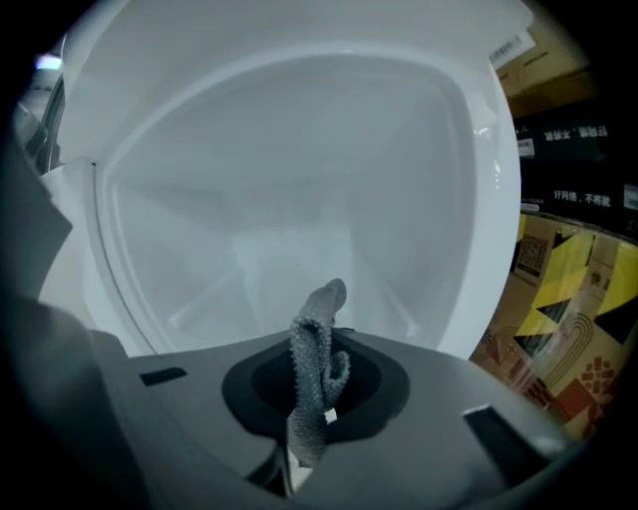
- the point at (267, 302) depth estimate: 9.6 in
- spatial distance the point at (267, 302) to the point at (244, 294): 1.6 in
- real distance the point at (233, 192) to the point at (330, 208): 5.5 in
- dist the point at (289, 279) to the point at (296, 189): 5.3 in
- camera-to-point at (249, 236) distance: 8.5 in
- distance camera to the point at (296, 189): 7.7 in
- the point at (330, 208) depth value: 8.2 in
